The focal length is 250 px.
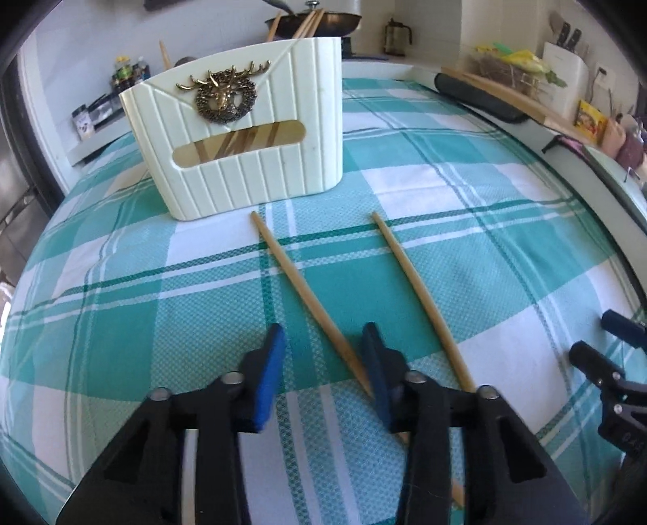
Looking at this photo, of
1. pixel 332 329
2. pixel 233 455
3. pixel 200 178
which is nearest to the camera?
pixel 233 455

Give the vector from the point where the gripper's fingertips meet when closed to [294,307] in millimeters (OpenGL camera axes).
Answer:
(-15, 13, -5)

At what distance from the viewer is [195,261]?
0.525 ft

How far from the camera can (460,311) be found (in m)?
0.128

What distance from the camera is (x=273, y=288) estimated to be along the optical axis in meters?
0.144

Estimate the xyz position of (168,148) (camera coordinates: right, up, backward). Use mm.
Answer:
(-105, 82, -134)

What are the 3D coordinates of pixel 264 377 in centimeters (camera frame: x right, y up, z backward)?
(-2.0, -3.9, -8.2)

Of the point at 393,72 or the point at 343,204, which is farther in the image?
the point at 393,72

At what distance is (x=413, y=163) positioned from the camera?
0.739ft

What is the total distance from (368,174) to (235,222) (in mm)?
123

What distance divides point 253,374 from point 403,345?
0.250 ft

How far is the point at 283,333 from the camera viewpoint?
0.120m

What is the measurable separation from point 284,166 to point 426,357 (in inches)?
6.06

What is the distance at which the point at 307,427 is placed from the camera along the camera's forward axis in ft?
0.314

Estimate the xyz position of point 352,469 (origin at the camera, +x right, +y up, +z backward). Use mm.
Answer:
(13, -88, -82)

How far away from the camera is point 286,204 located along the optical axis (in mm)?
191

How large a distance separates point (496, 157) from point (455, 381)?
292mm

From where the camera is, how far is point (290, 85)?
0.123m

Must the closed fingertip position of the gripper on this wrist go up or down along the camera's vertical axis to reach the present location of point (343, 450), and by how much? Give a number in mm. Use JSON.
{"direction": "down", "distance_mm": 46}

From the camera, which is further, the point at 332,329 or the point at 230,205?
the point at 230,205

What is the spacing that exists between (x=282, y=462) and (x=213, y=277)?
117mm

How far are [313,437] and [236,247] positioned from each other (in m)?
0.128

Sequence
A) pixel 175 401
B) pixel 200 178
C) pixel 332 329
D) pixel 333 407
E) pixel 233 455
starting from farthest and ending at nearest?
pixel 200 178 > pixel 332 329 > pixel 333 407 > pixel 175 401 > pixel 233 455

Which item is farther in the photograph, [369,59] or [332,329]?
[369,59]

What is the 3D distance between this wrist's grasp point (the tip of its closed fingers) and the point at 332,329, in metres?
0.010

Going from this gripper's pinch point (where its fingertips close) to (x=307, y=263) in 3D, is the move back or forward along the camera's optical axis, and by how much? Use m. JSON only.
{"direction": "forward", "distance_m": 0.023}

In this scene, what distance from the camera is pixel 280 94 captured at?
0.126 metres
